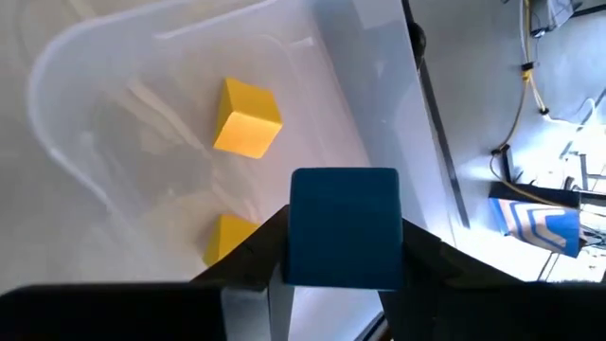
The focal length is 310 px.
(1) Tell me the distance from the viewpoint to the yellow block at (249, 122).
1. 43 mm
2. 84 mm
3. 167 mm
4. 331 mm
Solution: 3
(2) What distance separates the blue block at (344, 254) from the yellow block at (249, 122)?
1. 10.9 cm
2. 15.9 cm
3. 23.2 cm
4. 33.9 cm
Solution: 1
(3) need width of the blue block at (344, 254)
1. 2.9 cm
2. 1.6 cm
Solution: 1
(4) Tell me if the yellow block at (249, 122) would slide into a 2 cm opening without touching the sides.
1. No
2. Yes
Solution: 1
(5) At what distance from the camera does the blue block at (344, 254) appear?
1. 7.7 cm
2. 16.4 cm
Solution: 1
